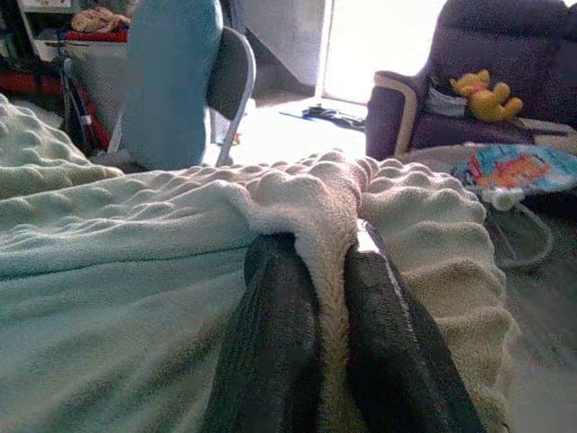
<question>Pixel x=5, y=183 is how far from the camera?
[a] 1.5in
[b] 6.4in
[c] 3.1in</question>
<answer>b</answer>
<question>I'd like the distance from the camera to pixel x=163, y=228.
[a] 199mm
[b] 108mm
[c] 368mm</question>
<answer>b</answer>
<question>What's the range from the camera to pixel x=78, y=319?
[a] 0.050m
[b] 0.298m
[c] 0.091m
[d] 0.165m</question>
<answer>c</answer>
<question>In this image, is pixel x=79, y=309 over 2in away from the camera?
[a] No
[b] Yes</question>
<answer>b</answer>
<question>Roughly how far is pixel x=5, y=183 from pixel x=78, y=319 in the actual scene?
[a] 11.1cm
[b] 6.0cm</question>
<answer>a</answer>
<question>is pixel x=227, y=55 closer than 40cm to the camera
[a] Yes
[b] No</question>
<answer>b</answer>
